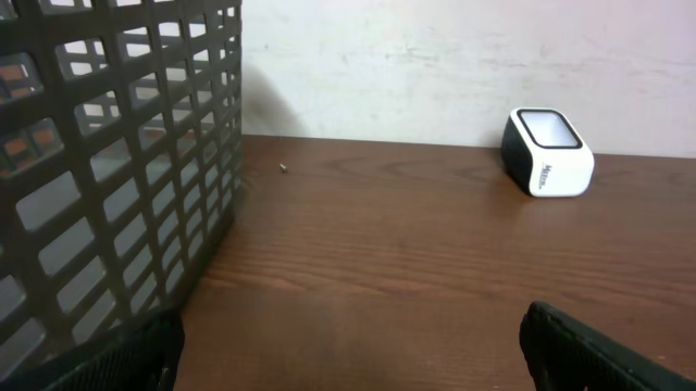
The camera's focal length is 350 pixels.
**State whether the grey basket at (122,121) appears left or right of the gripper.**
left

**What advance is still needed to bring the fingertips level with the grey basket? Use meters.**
approximately 0.092 m

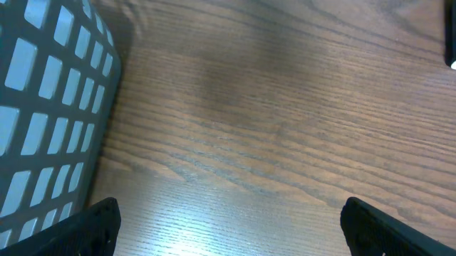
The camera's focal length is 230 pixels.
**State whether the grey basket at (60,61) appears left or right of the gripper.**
left

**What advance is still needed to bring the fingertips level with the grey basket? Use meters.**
approximately 0.082 m

